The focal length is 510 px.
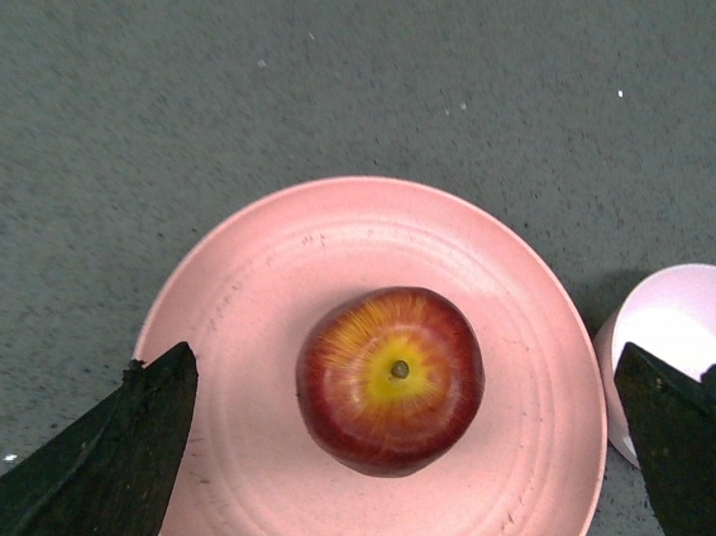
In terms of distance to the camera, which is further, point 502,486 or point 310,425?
point 502,486

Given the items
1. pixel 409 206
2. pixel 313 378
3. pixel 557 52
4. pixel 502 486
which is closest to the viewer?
pixel 313 378

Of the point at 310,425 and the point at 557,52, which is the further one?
the point at 557,52

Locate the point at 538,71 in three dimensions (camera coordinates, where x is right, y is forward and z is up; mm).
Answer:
(134, 375, 146)

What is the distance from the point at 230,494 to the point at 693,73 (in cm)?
44.7

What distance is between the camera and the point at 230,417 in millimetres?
244

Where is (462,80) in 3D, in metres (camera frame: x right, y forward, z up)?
(0.075, 0.361, 0.134)

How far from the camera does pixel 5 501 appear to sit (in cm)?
6.1

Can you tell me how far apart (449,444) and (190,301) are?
14.0 cm

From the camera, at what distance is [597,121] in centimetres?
36.3

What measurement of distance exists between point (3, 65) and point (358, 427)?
0.321 m

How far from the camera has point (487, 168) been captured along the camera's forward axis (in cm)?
33.2

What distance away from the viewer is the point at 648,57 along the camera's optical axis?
0.398m

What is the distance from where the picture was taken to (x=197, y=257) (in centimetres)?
24.8

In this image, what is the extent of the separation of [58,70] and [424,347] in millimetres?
296

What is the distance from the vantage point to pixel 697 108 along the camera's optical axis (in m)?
0.383

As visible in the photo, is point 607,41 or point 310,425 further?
point 607,41

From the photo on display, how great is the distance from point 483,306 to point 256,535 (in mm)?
162

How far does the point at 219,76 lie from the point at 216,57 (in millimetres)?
17

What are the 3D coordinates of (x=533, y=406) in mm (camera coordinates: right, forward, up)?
(91, 262, -72)

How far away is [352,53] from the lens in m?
0.357

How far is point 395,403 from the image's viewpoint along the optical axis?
190 mm

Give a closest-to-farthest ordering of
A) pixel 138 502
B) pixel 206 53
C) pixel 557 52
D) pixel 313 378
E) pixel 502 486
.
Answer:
1. pixel 138 502
2. pixel 313 378
3. pixel 502 486
4. pixel 206 53
5. pixel 557 52
